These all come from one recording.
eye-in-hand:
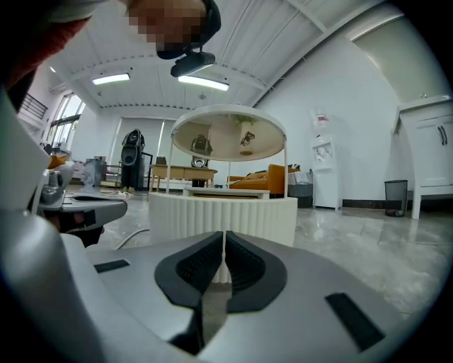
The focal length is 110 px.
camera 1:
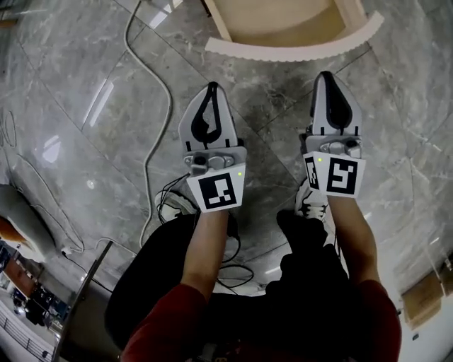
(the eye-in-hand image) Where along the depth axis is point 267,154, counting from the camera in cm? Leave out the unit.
66
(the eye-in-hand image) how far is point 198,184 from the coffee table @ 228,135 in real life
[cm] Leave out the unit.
209
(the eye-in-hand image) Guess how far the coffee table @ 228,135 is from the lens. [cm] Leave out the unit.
49
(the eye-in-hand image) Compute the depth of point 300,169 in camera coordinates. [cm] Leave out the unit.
158
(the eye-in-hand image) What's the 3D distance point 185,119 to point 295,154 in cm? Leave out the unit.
196
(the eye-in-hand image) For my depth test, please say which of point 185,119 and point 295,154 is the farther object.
point 295,154
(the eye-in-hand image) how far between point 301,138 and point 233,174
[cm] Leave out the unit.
252
